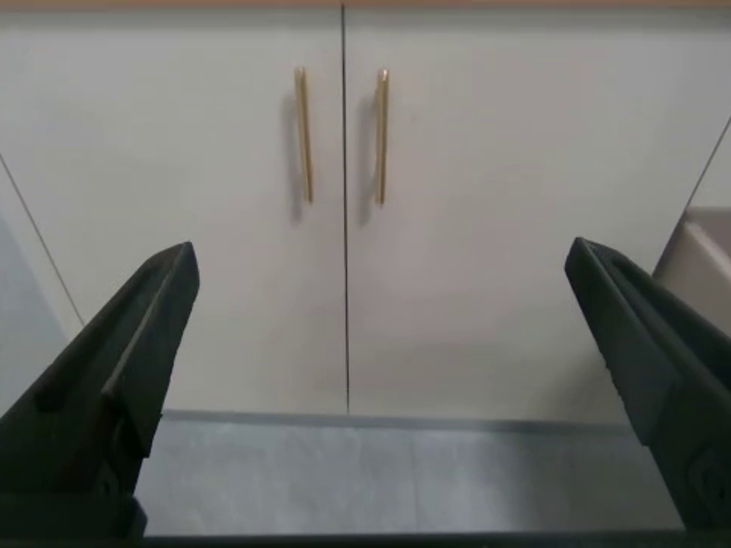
Between pixel <305, 265> and pixel <204, 113>, the object deeper in the scene is pixel <305, 265>.
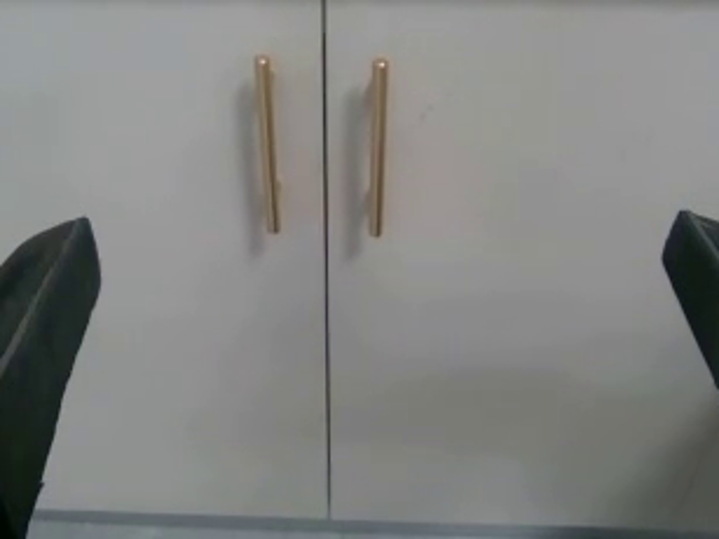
Between pixel <303, 425> and pixel <425, 275>, the object deeper in the scene is pixel <303, 425>.
